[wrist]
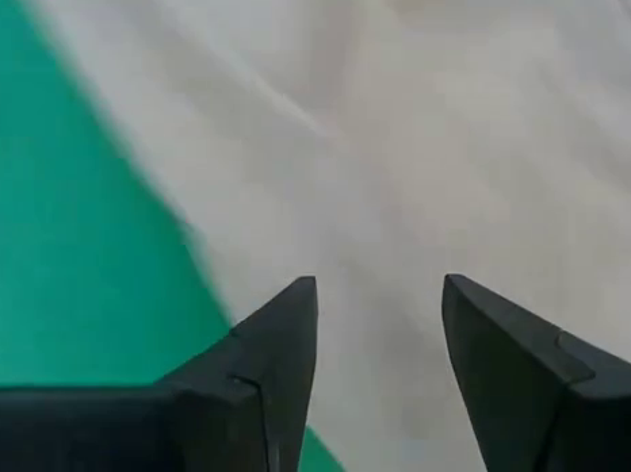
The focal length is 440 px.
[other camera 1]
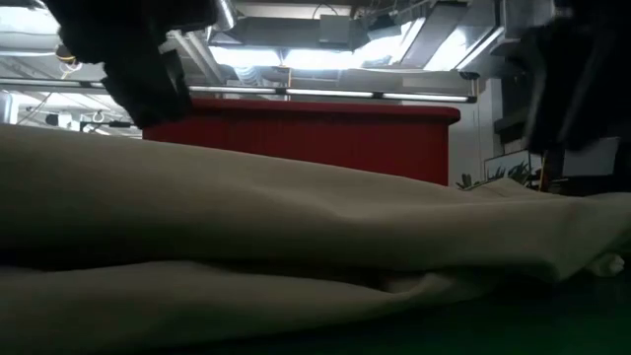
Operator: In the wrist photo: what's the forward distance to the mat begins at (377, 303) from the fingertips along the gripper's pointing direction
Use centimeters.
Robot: 6.0cm
